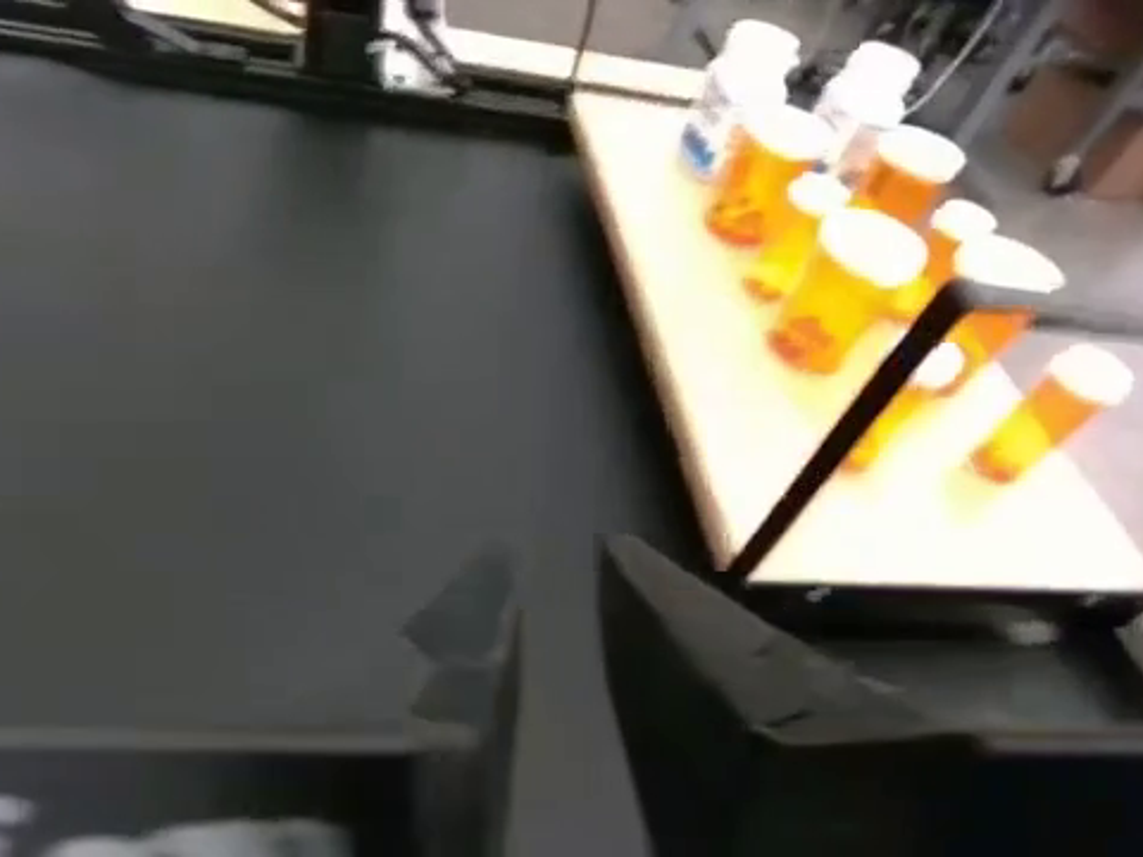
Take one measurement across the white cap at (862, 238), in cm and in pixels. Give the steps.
True size ≈ 4.7 cm
Edges: (828, 218), (920, 273)
Size in the image = sqrt((920 - 828)^2 + (273 - 218)^2) = 107 px
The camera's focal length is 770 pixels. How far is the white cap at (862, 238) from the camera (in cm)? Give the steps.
Distance = focal length * true size / size in the image = 770 * 4.7 / 107 = 33.8 cm
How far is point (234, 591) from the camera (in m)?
0.29
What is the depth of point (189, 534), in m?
0.30
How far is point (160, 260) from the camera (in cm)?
40.4
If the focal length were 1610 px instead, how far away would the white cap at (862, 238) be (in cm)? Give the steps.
Distance = focal length * true size / size in the image = 1610 * 4.7 / 107 = 70.7 cm
